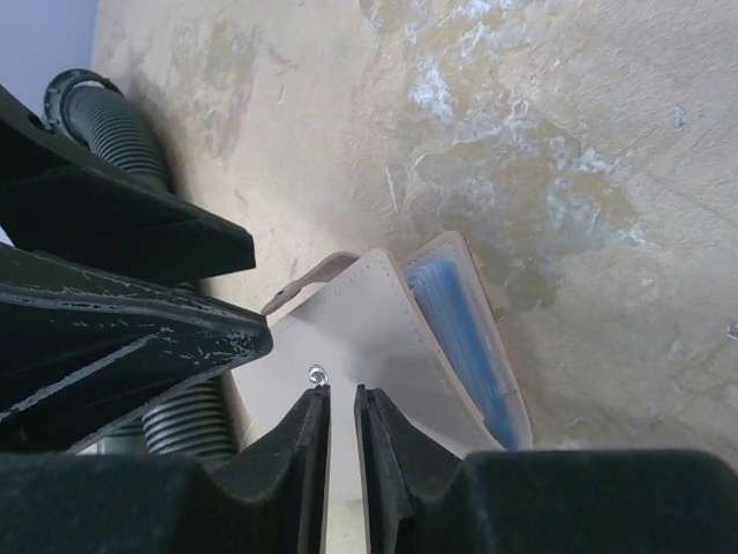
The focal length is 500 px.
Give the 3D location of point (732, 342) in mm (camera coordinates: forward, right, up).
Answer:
(119, 85, -15)

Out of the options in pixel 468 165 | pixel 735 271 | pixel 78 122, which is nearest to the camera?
pixel 735 271

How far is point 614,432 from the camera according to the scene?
13.8cm

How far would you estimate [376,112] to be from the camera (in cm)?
21.0

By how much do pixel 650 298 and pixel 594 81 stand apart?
0.063 meters

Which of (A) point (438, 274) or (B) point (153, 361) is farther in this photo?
(A) point (438, 274)

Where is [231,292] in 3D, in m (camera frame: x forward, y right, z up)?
(0.299, -0.083, -0.009)

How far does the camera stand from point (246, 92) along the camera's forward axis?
0.292m

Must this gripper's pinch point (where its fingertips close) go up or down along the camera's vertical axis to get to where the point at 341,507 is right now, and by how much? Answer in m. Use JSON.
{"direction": "down", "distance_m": 0.064}

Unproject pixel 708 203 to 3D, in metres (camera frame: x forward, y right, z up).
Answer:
(0.124, 0.082, 0.018)

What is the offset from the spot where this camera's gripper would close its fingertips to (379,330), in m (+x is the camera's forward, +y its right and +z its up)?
(0.012, 0.011, 0.021)

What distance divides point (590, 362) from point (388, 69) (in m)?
0.138

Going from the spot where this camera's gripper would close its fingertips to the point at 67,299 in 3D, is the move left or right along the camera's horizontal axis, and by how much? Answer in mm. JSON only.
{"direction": "left", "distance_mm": 67}

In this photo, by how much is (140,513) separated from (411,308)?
0.122 meters

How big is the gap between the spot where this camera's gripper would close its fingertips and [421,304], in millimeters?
55

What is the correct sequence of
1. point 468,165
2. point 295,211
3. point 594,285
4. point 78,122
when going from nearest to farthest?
point 594,285 → point 468,165 → point 295,211 → point 78,122

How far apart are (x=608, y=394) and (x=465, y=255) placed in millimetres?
63

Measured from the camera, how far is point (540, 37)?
0.515 ft

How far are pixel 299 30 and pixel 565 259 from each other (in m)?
0.185

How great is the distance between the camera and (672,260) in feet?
0.423

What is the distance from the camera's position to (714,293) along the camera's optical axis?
0.401ft

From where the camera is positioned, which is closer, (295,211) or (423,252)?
(423,252)

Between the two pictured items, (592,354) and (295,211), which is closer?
(592,354)

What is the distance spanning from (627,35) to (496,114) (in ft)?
0.140

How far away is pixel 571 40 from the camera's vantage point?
0.150 m

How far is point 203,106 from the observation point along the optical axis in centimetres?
33.6

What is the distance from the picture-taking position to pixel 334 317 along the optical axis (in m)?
0.166
